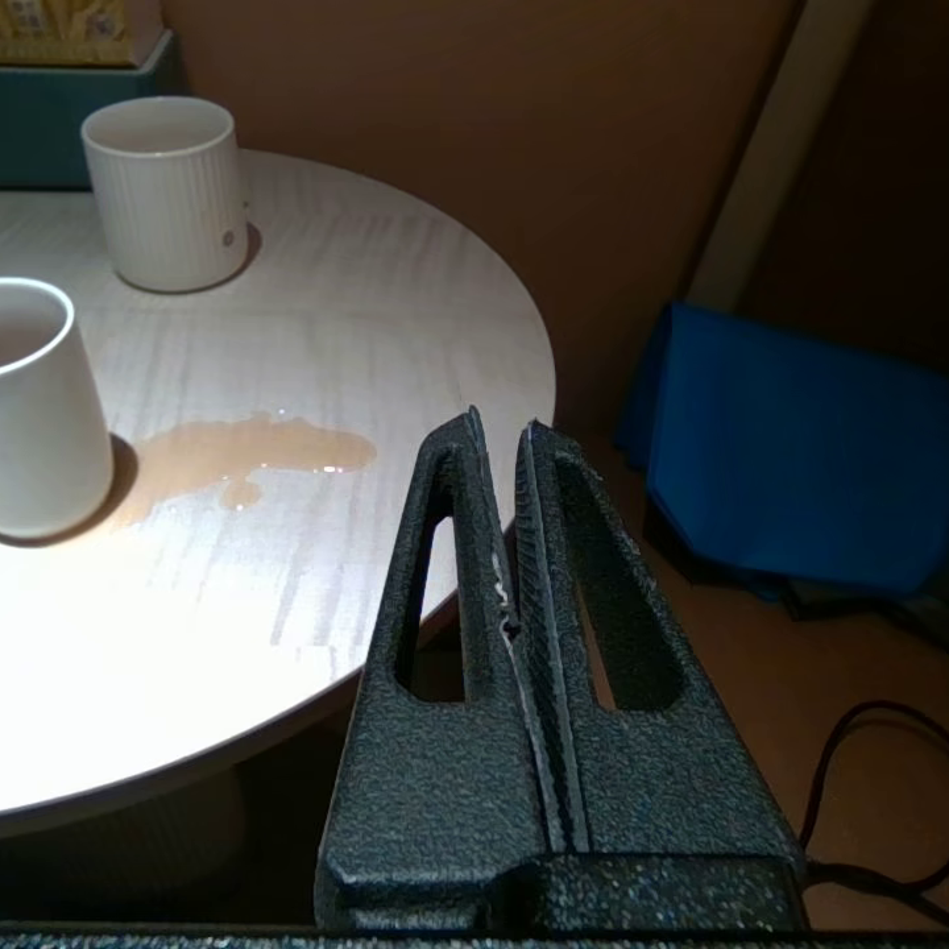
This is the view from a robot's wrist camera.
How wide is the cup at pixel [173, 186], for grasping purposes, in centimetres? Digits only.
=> 8.7
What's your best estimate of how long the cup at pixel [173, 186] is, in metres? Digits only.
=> 0.128
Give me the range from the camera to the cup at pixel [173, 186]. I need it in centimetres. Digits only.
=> 50.3
